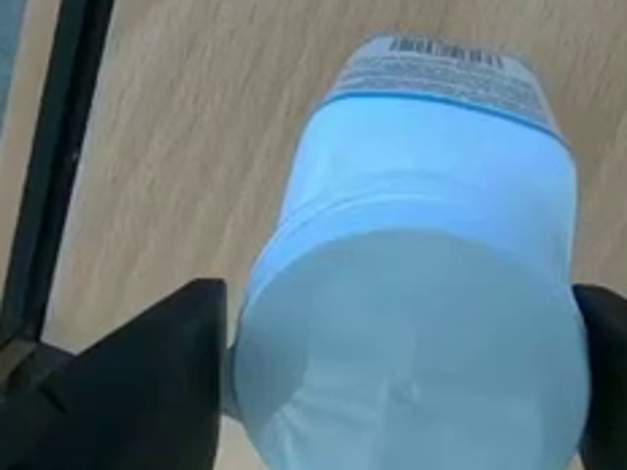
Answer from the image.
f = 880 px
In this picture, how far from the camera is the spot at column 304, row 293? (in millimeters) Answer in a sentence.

In camera coordinates, the spot at column 304, row 293 has a depth of 88 millimeters.

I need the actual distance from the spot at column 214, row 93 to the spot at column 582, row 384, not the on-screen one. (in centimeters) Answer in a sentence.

The segment joining the spot at column 214, row 93 and the spot at column 582, row 384 has a length of 12.1 centimeters.

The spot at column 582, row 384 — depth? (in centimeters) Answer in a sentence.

From the viewpoint of this photo, the spot at column 582, row 384 is 8.7 centimeters away.

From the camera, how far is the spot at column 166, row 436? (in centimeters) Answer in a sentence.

The spot at column 166, row 436 has a depth from the camera of 7.6 centimeters.

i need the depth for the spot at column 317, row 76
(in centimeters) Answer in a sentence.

In this image, the depth of the spot at column 317, row 76 is roughly 18.3 centimeters.

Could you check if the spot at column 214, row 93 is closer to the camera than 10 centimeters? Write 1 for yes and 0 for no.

0

